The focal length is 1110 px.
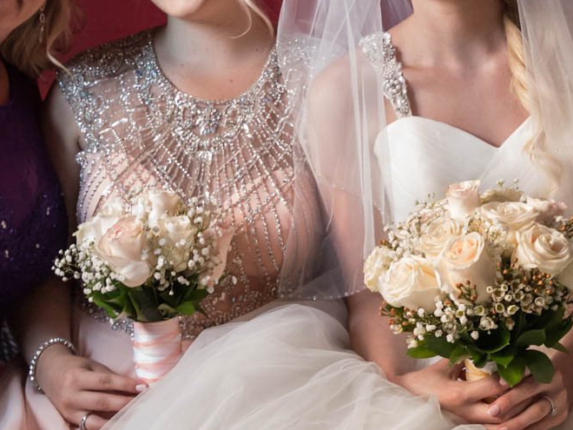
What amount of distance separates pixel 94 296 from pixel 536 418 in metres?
0.93

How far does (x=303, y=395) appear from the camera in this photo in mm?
2114

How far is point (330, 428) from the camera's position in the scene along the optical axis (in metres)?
2.02

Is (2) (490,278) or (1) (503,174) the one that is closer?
(2) (490,278)

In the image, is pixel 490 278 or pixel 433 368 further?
pixel 433 368

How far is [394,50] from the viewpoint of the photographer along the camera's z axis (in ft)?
8.58

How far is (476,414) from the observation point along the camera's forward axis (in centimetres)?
212

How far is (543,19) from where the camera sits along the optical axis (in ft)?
8.12

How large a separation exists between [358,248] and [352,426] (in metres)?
0.59

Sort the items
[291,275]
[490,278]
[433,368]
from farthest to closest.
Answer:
[291,275] → [433,368] → [490,278]

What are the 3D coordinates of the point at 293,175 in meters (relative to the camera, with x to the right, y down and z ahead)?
(0.02, -0.09, 2.67)

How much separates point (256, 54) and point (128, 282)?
0.86m

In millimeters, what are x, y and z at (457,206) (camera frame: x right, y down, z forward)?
(301, -15, 1940)

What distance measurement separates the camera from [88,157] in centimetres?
273

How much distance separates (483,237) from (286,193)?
0.88m

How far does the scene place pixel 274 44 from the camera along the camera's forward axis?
2.85 metres

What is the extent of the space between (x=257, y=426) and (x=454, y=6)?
1.12 meters

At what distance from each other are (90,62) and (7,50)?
21cm

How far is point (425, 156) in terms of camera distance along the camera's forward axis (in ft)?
8.15

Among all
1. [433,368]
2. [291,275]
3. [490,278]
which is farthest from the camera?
[291,275]

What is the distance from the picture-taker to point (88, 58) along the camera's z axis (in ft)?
9.39

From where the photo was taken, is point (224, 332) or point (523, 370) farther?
point (224, 332)

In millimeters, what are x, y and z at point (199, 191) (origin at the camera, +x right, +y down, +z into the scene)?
(-211, -58, 2696)
